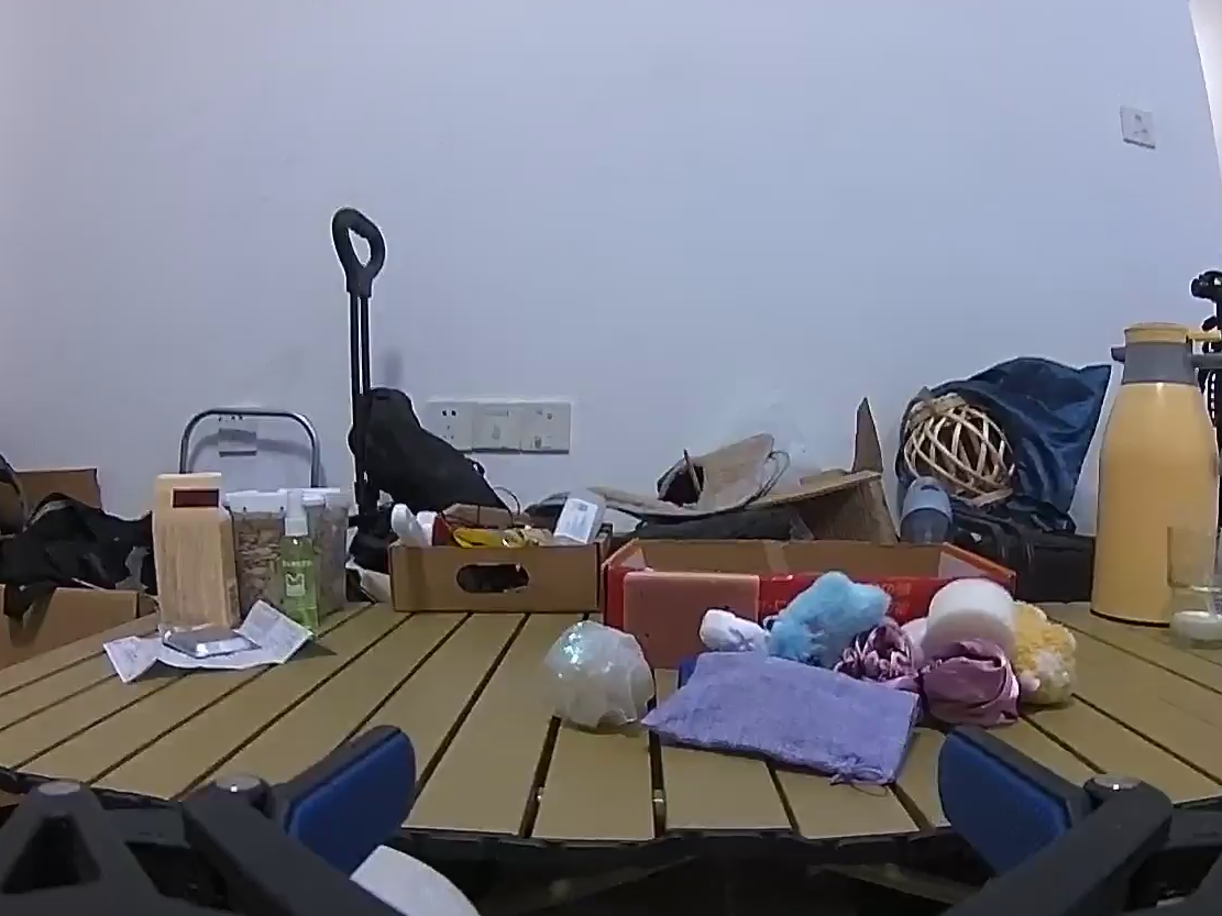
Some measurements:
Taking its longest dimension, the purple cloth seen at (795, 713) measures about 12.7 cm.
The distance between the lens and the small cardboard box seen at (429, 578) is 79.1 cm.
